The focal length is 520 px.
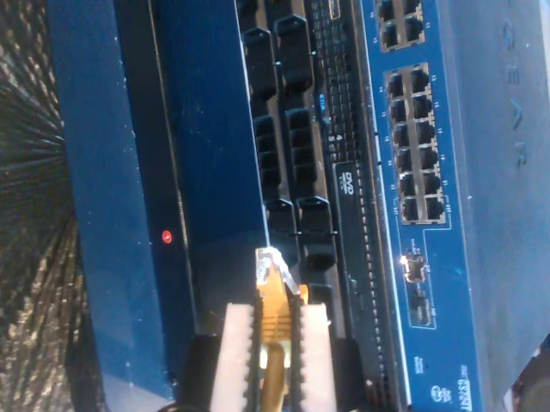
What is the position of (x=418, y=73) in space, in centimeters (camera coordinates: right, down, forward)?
(7.5, -7.1, 28.6)

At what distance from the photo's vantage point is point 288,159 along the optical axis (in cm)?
33.0

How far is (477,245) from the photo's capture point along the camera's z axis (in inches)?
11.74

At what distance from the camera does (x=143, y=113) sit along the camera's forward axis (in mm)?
426

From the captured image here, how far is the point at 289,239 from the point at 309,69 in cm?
10.9

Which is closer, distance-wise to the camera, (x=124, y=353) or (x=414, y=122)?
(x=414, y=122)

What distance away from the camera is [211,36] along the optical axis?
0.369m

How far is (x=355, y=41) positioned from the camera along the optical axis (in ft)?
0.983

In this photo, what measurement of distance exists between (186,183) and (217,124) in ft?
0.201

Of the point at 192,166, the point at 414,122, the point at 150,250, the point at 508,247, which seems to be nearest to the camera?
the point at 414,122

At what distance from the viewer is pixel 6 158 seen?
1.050 feet

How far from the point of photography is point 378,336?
12.34 inches

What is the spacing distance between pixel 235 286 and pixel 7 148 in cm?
17.9

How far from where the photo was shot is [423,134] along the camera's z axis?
29.0cm

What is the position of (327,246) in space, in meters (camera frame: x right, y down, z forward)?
(0.029, 0.027, 0.326)

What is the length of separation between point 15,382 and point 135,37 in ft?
0.870

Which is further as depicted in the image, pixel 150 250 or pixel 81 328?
pixel 150 250

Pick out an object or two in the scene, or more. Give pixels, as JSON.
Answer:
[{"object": "clear plug", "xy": [268, 262]}, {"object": "yellow cable", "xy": [273, 322]}]
